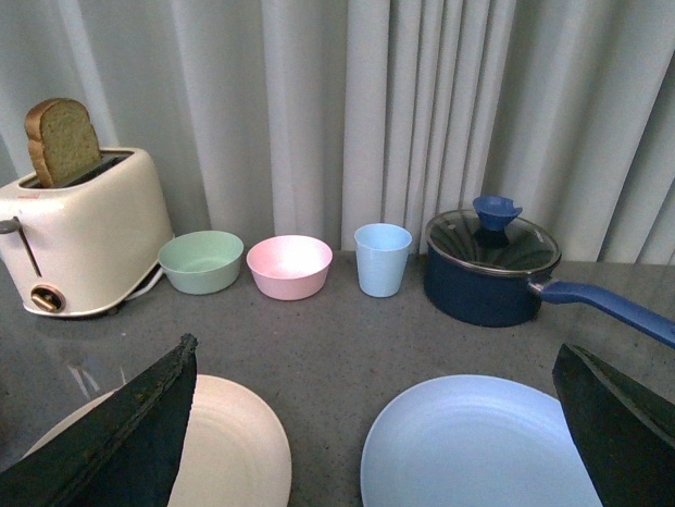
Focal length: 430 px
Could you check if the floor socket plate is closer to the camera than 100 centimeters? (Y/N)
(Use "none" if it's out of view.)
none
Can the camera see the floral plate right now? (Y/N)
N
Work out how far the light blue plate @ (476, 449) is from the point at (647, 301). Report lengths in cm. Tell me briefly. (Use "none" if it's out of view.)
Approximately 39.0 centimeters.
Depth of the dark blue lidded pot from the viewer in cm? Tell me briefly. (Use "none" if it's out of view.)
The camera is 50.2 centimeters from the dark blue lidded pot.
